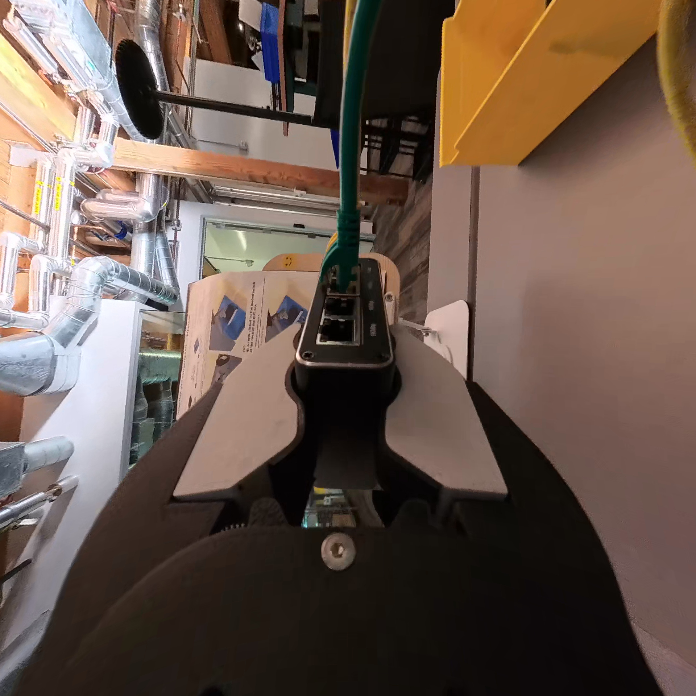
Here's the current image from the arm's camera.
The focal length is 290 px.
In terms of distance to the camera, which is greater: the board seen at [233, 323] or the yellow bin seen at [527, 83]?

the board

Is the grey table seen at [583, 339] less than 0.1 m from the camera?

no

Roughly how far is the board seen at [233, 323] from the black switch seen at [370, 313] in the actual scene? Round it.

approx. 0.5 m

I'd like to know the distance between point [204, 207] and the grey table seen at [583, 339]. Round it.

approx. 4.6 m

What distance is the black switch seen at [370, 313] from the camera at? Round it.

approx. 0.1 m

